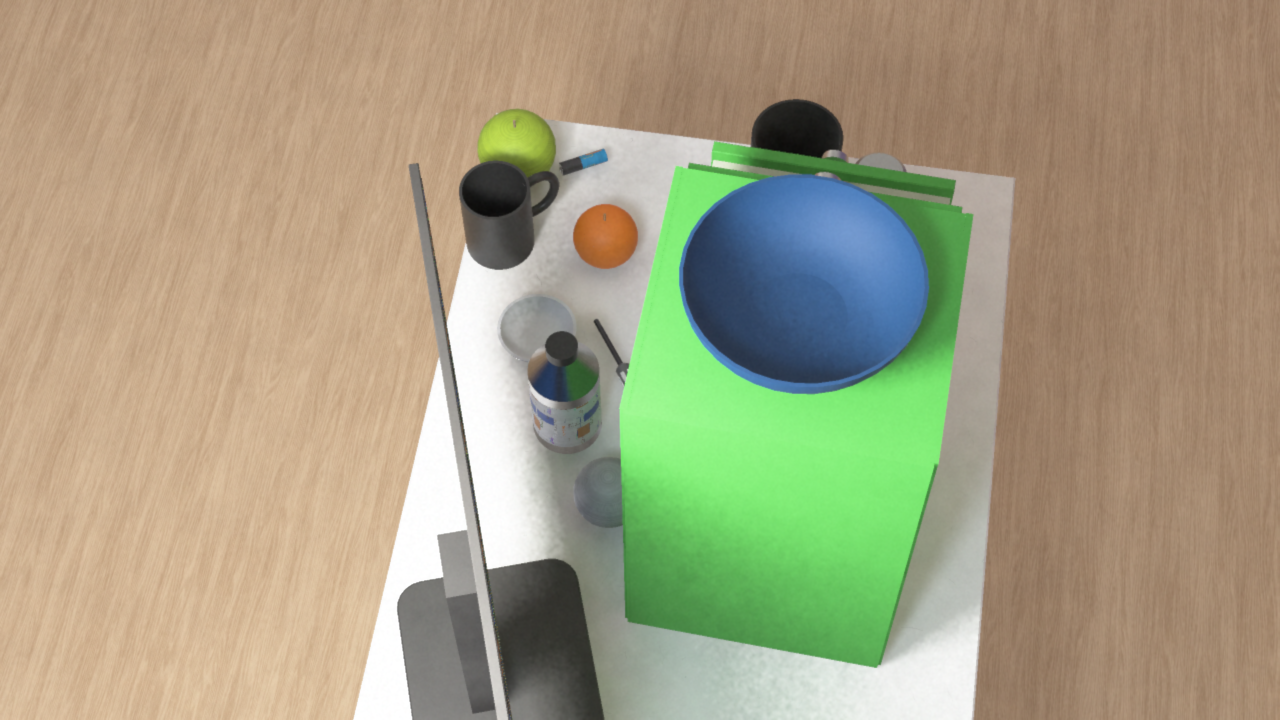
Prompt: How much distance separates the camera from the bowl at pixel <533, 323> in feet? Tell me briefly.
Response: 6.5 feet from the camera.

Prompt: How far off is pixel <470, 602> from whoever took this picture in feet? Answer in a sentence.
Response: It's roughly 5.2 feet from the lens.

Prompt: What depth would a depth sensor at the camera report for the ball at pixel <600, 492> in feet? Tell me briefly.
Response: 6.0 feet, roughly.

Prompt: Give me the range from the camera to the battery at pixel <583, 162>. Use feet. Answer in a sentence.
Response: It's 6.8 feet away.

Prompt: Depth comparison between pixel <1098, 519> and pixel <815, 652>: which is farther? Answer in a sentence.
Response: That's pixel <1098, 519>.

